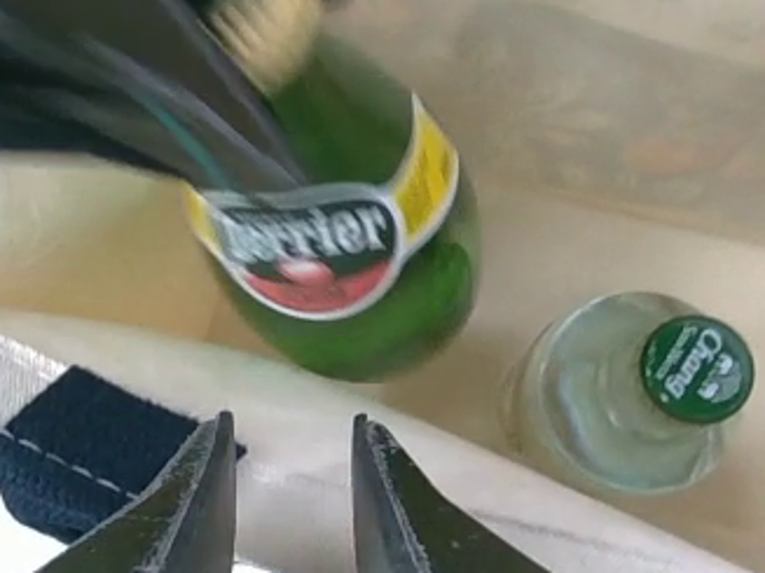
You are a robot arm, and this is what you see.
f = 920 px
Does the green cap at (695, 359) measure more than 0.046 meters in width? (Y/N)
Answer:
N
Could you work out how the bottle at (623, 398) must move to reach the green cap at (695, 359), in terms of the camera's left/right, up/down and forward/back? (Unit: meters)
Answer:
right: 0.012 meters, up: 0.011 meters, back: 0.018 meters
